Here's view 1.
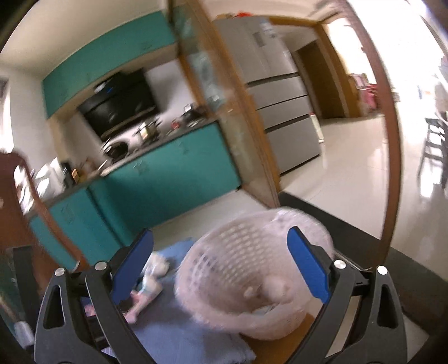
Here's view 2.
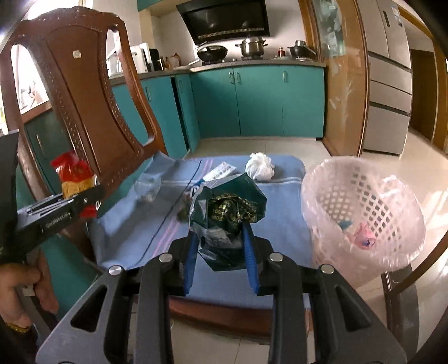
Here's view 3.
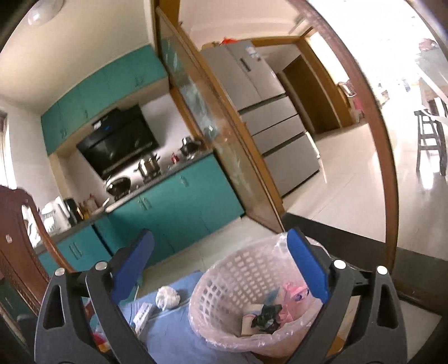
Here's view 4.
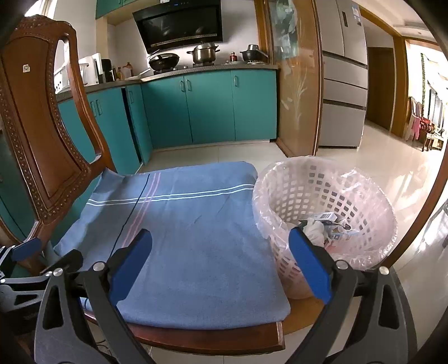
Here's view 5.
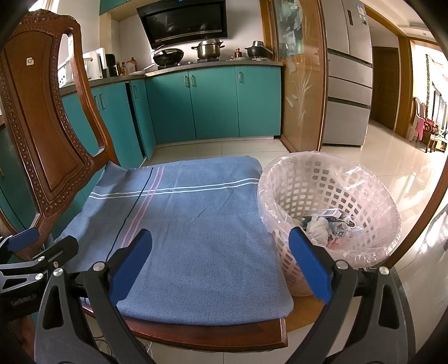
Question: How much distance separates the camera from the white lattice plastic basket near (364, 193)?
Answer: Looks like 0.9 ft.

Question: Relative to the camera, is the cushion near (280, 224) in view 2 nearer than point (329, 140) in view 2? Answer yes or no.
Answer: yes

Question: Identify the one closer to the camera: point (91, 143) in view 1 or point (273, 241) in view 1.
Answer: Should be point (273, 241) in view 1.

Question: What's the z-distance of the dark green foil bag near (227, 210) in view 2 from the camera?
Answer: It's 0.4 ft away.

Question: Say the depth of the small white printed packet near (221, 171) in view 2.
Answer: It's 1.3 ft away.

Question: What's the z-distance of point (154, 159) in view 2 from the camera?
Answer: Its depth is about 1.6 ft.

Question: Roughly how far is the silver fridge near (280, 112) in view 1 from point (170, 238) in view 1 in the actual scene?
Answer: Best guess: 5.2 ft.

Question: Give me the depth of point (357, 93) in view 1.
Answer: It's roughly 8.2 ft from the lens.

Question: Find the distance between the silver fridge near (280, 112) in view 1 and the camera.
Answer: Maybe 5.1 ft.

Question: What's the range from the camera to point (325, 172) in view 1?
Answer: 4.6 ft.

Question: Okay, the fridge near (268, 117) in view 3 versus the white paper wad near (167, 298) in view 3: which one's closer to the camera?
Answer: That's the white paper wad.

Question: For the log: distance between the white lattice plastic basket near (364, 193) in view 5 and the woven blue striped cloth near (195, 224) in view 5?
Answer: Approximately 1.2 ft.

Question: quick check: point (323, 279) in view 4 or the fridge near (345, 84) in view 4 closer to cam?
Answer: Pretty sure it's point (323, 279) in view 4.

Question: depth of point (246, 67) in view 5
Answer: Roughly 4.2 ft from the viewpoint.

